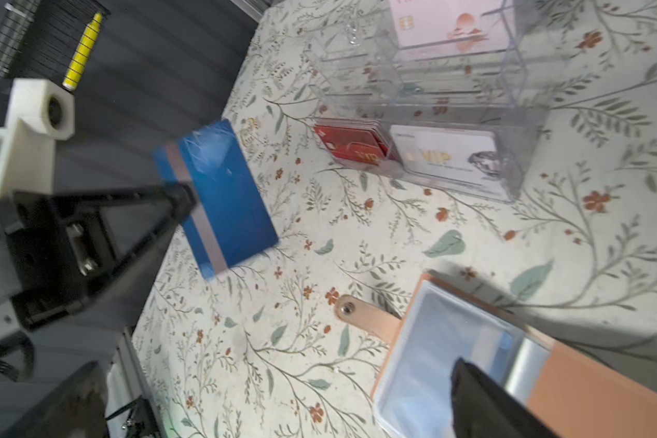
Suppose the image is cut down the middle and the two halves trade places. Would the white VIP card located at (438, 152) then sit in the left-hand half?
yes
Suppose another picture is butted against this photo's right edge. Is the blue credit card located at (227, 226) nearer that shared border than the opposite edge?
no
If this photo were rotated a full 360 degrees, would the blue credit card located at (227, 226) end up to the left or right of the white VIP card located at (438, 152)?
left
